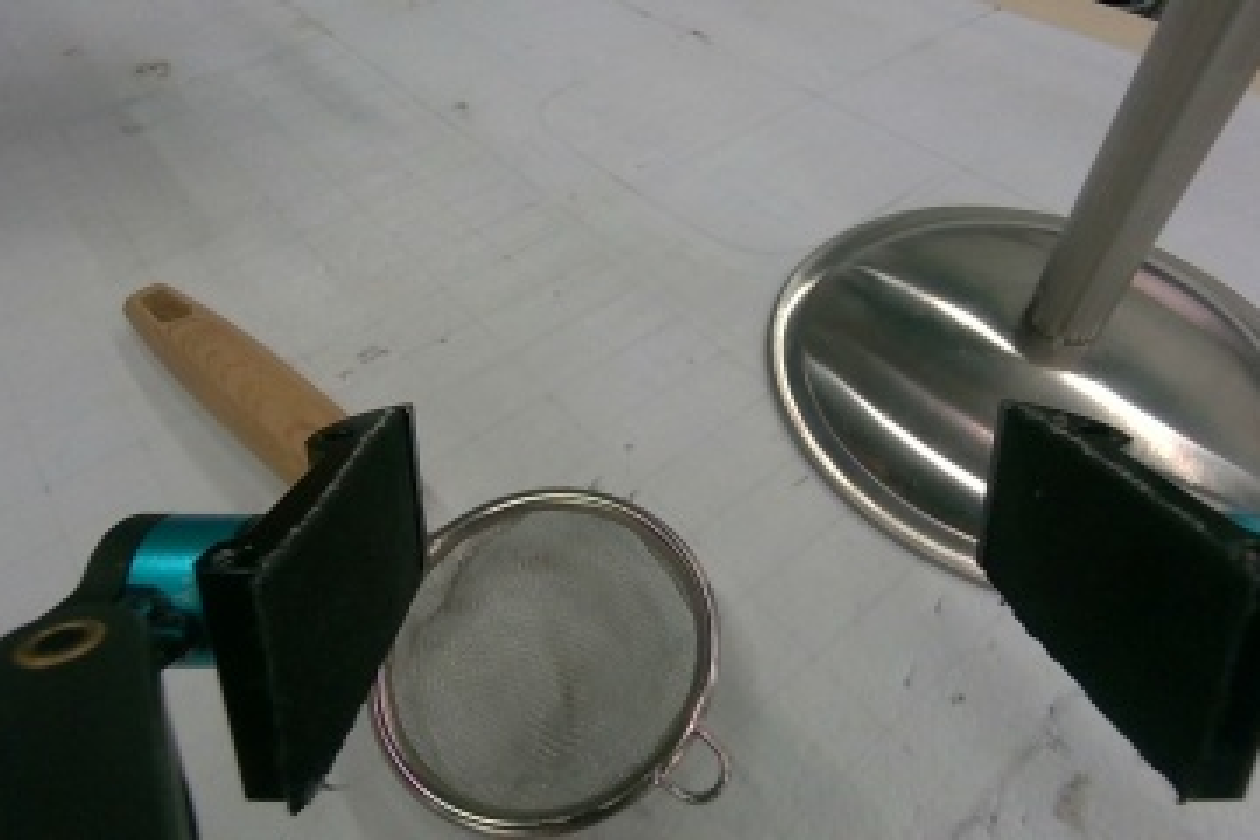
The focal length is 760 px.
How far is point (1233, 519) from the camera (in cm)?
7.1
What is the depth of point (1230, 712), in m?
0.067
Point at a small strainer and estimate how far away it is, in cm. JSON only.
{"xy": [547, 673], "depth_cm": 16.2}
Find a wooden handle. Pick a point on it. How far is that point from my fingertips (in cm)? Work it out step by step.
Where the fingertips would meet: pixel (682, 463), depth ~ 11.2 cm
Wooden handle: pixel (243, 383), depth ~ 19.3 cm
Forward = object depth - fingertip depth = 19.3 - 11.2 = 8.1 cm
Right of the fingertips ~ -10.5 cm
Down from the fingertips ~ -1.6 cm
Distance = sqrt(forward**2 + right**2 + down**2) = sqrt(8.1**2 + (-10.5)**2 + (-1.6)**2) = 13.4 cm
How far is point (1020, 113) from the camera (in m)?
0.300
